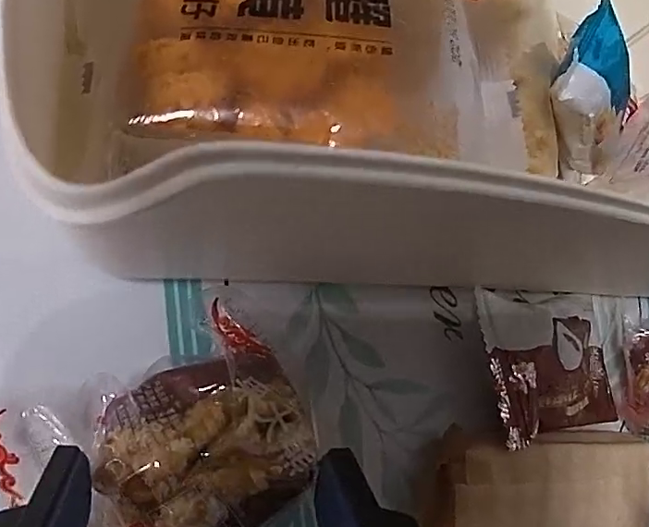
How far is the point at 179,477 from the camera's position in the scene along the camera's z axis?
0.112 metres

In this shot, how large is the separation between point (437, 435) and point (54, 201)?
13.3 cm

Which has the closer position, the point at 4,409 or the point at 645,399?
the point at 4,409

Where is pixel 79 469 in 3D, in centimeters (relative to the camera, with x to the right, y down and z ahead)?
(-4.9, 4.2, 10.3)

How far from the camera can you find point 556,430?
0.171 m

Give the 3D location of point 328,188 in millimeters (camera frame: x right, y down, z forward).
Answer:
(1, -11, 84)

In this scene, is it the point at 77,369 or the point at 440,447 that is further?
the point at 440,447

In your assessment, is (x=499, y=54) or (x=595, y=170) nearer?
(x=499, y=54)

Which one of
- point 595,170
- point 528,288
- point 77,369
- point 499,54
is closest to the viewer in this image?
point 77,369

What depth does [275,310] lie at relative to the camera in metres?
0.161

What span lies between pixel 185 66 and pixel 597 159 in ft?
0.503

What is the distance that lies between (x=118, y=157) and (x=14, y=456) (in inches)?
3.12

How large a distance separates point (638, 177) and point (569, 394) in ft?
0.274

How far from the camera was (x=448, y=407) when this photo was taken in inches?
6.87

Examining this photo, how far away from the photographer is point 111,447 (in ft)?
0.376

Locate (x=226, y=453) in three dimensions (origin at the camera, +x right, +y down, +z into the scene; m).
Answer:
(-0.020, 0.041, 0.117)

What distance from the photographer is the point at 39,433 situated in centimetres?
12.6

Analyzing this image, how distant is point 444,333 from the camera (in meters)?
0.182

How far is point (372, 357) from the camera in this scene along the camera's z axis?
6.64 inches

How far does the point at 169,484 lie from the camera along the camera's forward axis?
11.1 cm

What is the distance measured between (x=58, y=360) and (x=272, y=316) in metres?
0.060

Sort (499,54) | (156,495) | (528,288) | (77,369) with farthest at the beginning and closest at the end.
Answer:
(528,288) → (499,54) → (77,369) → (156,495)

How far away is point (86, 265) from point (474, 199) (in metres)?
0.103
